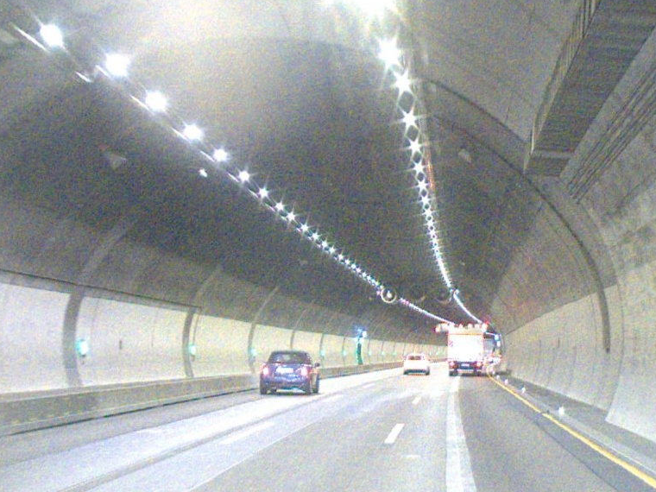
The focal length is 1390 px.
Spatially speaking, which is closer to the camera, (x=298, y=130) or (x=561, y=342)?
(x=298, y=130)

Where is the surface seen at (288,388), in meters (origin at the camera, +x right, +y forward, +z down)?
(-1.24, 44.64, 4.35)

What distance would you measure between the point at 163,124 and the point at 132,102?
352cm

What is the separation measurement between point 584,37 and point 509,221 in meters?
31.4

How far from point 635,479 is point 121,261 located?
35.4m

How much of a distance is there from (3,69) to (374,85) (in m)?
10.8

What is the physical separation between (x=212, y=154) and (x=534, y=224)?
416 inches

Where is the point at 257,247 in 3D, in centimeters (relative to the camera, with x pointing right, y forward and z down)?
(-342, 6986, 8)

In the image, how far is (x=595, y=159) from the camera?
24356 mm

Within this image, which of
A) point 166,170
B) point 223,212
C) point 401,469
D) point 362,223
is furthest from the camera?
point 362,223

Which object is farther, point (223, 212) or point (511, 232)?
point (223, 212)

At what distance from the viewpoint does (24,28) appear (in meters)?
26.3

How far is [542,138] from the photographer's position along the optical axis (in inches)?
952

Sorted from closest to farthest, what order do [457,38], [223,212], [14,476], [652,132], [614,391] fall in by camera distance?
[14,476]
[652,132]
[457,38]
[614,391]
[223,212]

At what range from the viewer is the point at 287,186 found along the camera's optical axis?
56911mm

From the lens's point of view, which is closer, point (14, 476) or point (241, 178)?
point (14, 476)

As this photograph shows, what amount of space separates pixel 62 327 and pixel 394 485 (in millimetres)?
32083

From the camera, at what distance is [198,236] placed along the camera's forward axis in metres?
57.5

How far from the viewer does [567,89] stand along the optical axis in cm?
1985

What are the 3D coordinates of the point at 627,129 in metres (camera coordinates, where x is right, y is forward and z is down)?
(4.45, 20.51, -1.67)

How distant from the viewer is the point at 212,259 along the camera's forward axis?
210 ft

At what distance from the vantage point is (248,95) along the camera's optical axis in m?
38.5

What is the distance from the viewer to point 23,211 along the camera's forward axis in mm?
37968
